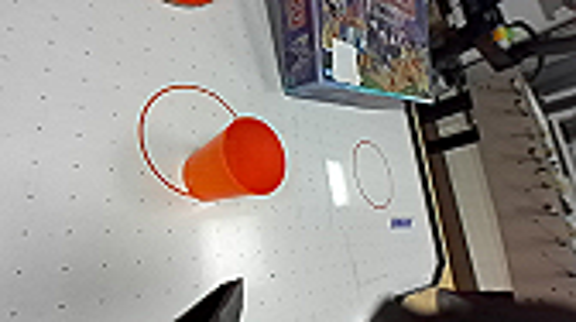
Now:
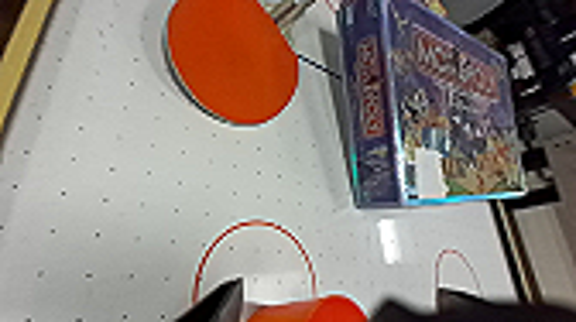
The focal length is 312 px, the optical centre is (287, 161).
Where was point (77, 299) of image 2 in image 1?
[34, 115]
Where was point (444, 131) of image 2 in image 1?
[361, 31]
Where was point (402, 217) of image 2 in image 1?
[327, 110]
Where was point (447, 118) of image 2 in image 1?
[365, 21]
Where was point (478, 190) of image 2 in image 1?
[389, 88]
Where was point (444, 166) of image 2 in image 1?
[358, 59]
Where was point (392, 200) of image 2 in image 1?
[312, 80]
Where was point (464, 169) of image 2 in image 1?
[378, 68]
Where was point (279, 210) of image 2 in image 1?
[213, 81]
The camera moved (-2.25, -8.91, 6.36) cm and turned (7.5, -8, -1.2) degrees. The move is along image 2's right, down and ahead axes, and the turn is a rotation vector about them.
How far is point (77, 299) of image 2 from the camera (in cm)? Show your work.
Match in image 1: (34, 115)
Lens distortion: small
Corrected for the turn = (34, 115) rotated by (-7.5, 8, 1.2) degrees = (102, 154)
Disparity in y = 154 − 299 = -145 px
Pixels from centre = 154 − 161 = -7 px
Depth = (focal length × move down − pixels from centre × move ahead) / disparity = (312 × (-8.91) − (-7) × 6.36) / (-145) = (-2779.92 − (-44.52)) / (-145) = -2735.4 / (-145) = 18.9 cm
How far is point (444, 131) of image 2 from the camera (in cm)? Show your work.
Match in image 1: (361, 31)
Lens distortion: small
Corrected for the turn = (361, 31) rotated by (-7.5, 8, 1.2) degrees = (407, 74)
Disparity in y = 74 − 131 = -57 px
Pixels from centre = 74 − 161 = -87 px
Depth = (focal length × move down − pixels from centre × move ahead) / disparity = (312 × (-8.91) − (-87) × 6.36) / (-57) = (-2779.92 − (-553.32)) / (-57) = -2226.6 / (-57) = 39.1 cm
